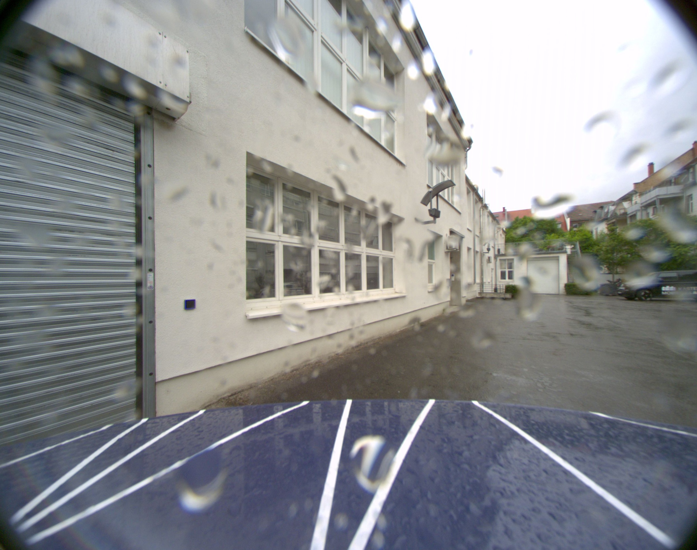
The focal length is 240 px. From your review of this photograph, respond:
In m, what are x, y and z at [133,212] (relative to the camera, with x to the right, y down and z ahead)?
(-1.97, -0.59, 2.23)

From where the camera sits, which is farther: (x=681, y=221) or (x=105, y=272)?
(x=681, y=221)

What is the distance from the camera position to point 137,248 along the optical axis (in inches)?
87.7

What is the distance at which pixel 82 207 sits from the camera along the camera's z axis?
198 centimetres

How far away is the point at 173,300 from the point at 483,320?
9.34 m

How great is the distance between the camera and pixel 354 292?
9120mm

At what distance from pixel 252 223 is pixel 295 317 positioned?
3023 millimetres

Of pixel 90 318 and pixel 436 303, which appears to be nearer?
pixel 90 318

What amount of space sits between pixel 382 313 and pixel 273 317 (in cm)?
290

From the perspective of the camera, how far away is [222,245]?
287cm

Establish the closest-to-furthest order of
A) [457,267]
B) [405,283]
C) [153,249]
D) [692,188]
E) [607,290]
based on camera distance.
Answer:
[153,249], [405,283], [457,267], [607,290], [692,188]

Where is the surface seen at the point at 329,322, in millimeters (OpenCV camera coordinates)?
(-370, 800, 4341)

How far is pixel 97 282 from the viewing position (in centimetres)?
205

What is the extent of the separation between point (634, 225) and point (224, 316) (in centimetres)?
3689

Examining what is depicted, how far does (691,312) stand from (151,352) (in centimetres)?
1961

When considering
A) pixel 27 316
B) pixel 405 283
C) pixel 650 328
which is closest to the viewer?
pixel 27 316

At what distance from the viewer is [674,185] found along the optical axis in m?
27.7

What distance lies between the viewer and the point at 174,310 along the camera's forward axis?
251cm

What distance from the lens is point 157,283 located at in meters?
2.40

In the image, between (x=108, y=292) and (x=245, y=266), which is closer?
(x=108, y=292)

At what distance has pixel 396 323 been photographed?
657 cm

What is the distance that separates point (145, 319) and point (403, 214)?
19.6 feet

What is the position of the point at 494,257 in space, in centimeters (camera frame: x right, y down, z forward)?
(1526, -218, 2575)
